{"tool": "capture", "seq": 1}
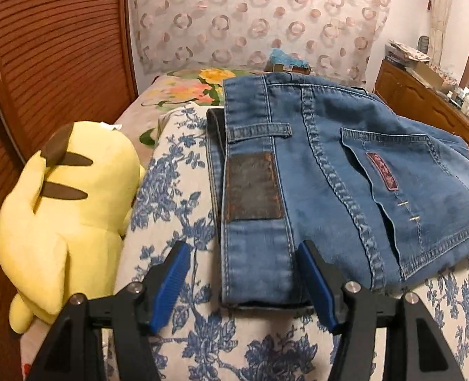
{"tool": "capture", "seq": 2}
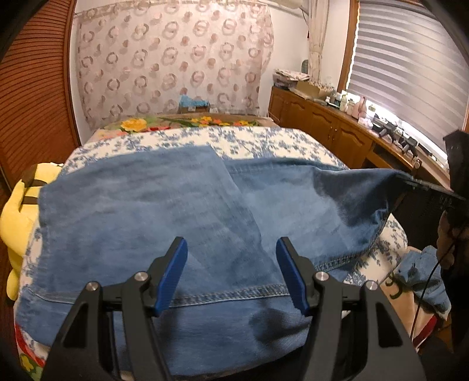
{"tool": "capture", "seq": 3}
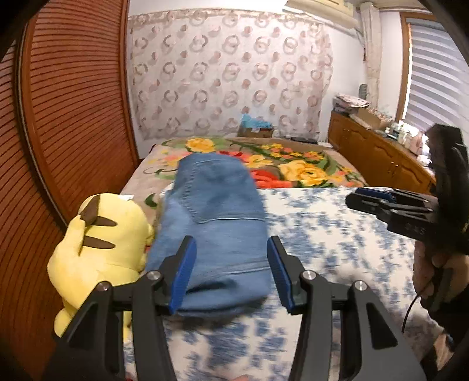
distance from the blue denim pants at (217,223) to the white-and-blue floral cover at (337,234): 0.225 m.
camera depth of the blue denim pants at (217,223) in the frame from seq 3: 0.241 m.
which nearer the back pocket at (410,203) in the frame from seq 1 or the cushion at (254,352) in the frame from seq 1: The cushion.
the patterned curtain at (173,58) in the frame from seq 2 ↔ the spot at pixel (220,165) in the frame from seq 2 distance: 1.962 m.
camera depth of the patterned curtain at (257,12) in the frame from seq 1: 1.294 m.
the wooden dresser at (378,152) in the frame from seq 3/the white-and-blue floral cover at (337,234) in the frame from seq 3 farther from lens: The wooden dresser.
